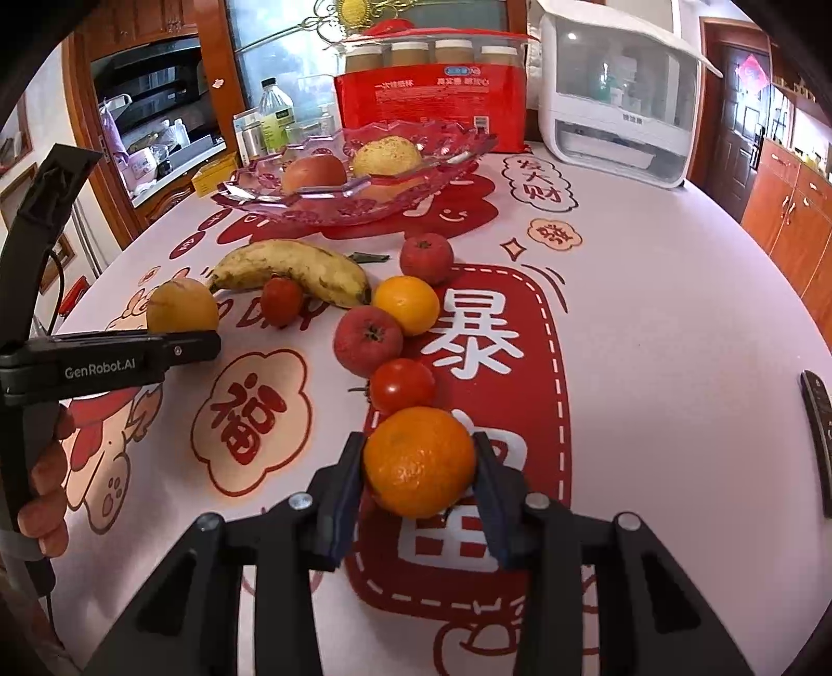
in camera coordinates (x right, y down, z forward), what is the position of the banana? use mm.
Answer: (-53, -49, 180)
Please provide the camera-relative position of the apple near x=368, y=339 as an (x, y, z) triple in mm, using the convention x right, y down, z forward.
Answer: (-22, -8, 144)
